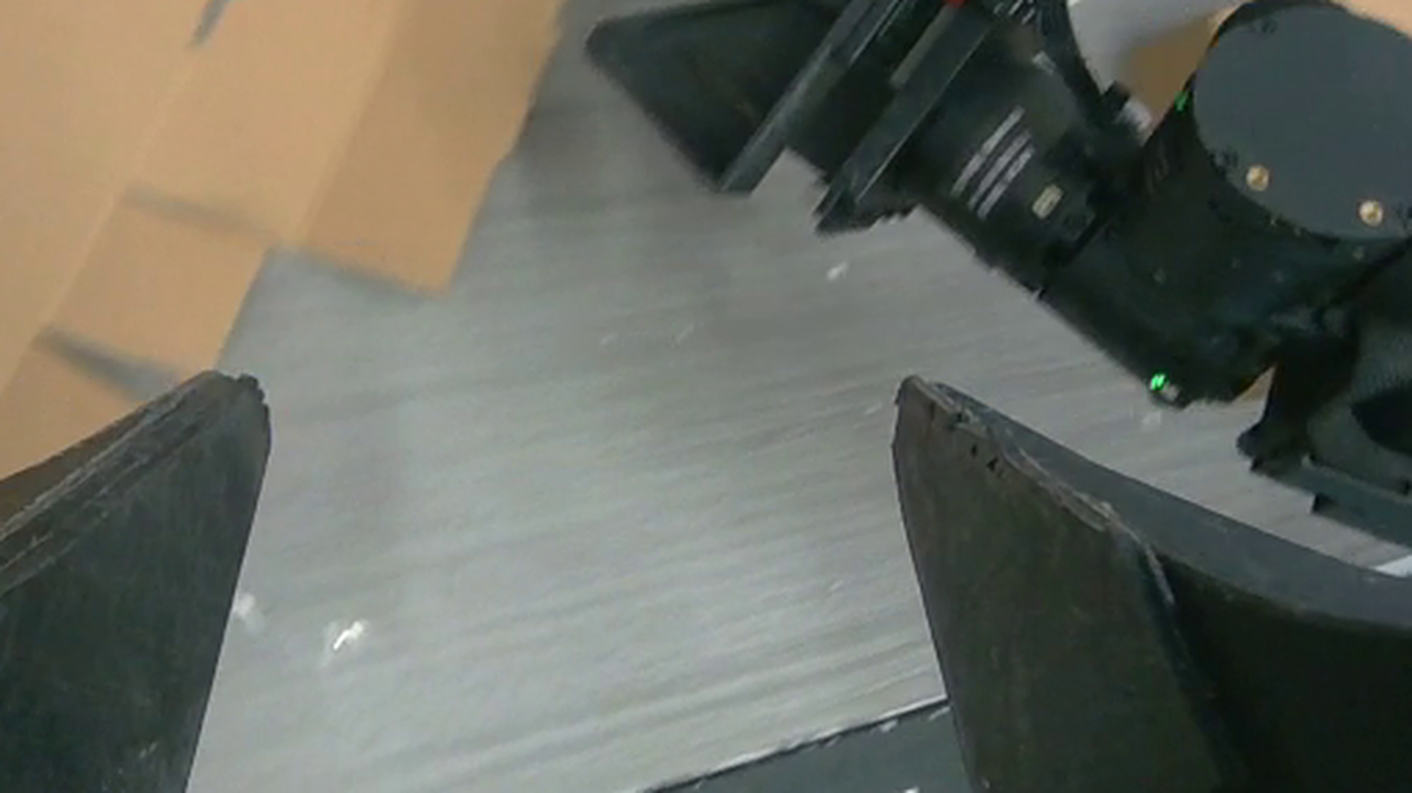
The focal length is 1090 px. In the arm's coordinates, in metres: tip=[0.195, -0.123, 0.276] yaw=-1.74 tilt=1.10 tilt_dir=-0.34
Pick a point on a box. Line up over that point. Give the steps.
Box: pixel (98, 17)
Going straight down, the gripper lands at: (347, 457)
Error right in the image ~ -0.097 m
Error up in the image ~ 0.157 m
Image right, in the arm's axes = (cos(yaw), sin(yaw)) = (cos(-1.74), sin(-1.74)) = (-0.168, -0.986)
Image up, in the arm's axes = (-sin(yaw), cos(yaw)) = (0.986, -0.168)
Move = error right * image right + error up * image up = -0.097 * (-0.168, -0.986) + 0.157 * (0.986, -0.168) = (0.171, 0.069) m
Target = tip + move = (0.195, -0.123) + (0.171, 0.069) = (0.366, -0.054) m
Distance to move = sqrt(0.171**2 + 0.069**2) = 0.184 m
Lined up already (within 0.02 m)? 0.184 >= 0.02, so no
